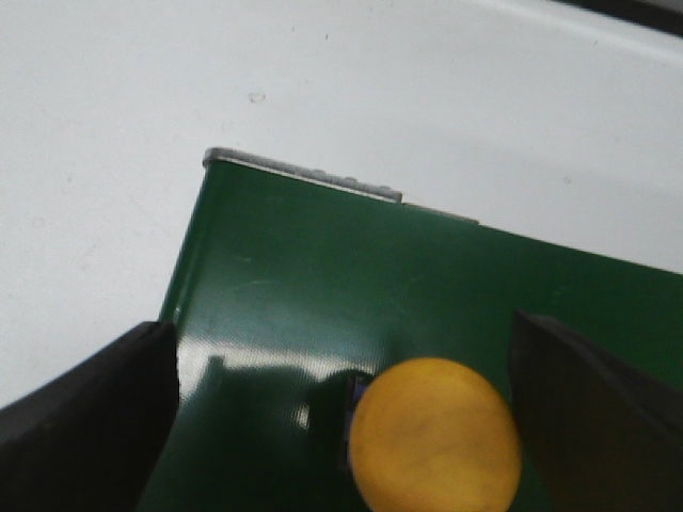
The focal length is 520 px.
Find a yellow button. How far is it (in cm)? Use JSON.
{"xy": [437, 435], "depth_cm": 10.0}
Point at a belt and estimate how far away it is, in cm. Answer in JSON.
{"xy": [320, 277], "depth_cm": 19.6}
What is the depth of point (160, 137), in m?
0.279
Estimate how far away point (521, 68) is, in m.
0.316
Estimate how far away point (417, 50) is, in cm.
31.1
